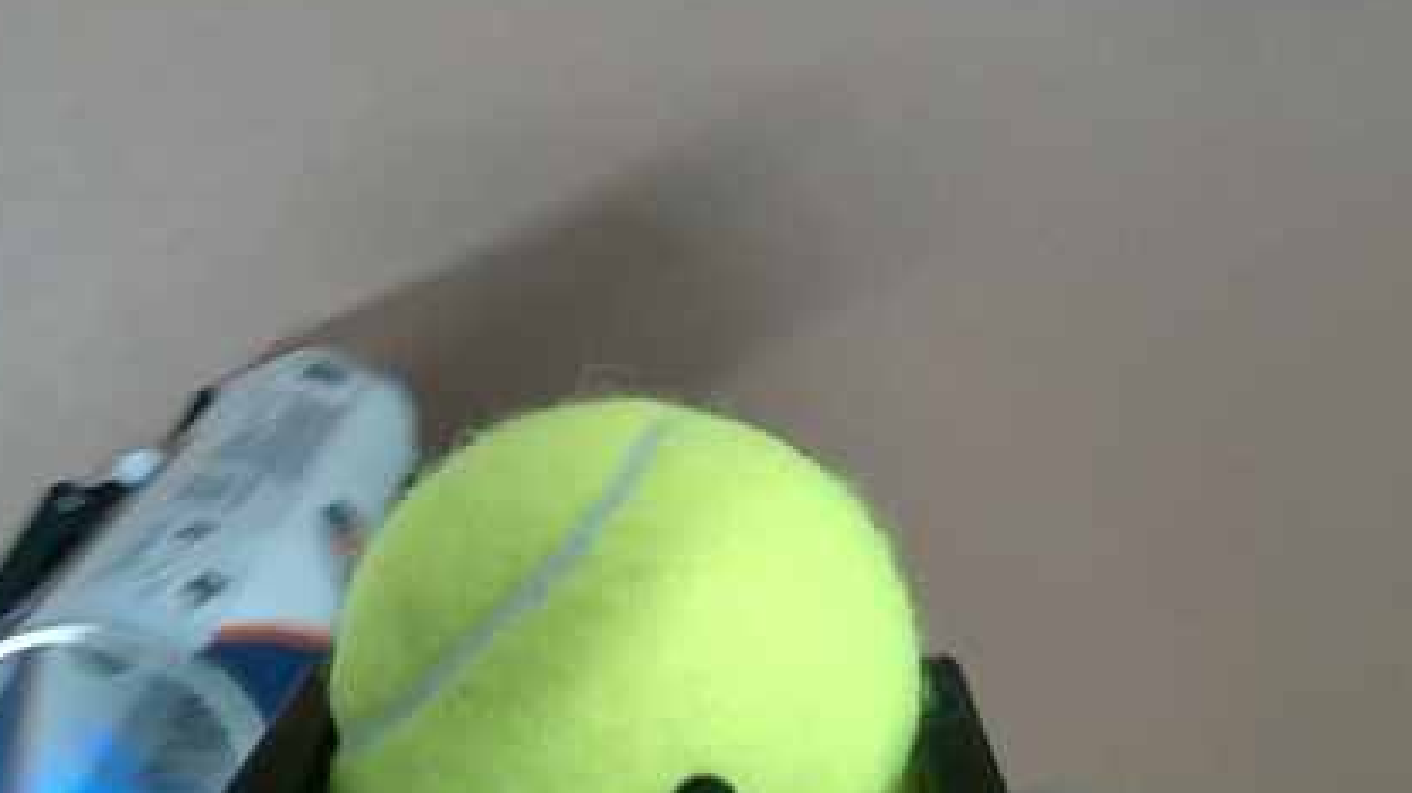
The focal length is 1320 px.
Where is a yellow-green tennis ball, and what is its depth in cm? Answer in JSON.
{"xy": [631, 661], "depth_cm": 11.3}
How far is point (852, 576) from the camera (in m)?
0.13
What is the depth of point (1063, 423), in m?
0.48
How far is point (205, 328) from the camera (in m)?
0.46
